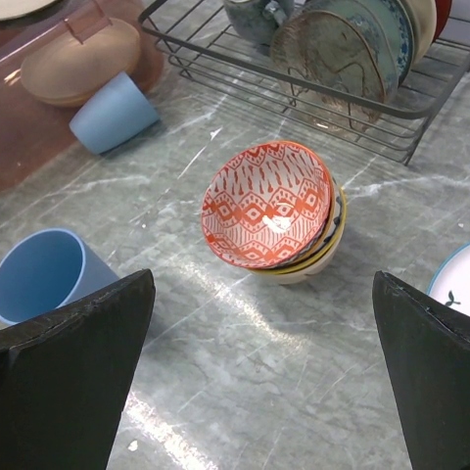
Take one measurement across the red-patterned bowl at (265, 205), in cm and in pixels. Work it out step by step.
Physical size ≈ 11.9 cm
Edges: (216, 255), (316, 155)
Size in pixels = √((316 - 216)² + (255 - 155)²) = 141 px
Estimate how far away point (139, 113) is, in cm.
52.2
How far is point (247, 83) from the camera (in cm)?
57.2
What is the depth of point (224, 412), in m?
0.36
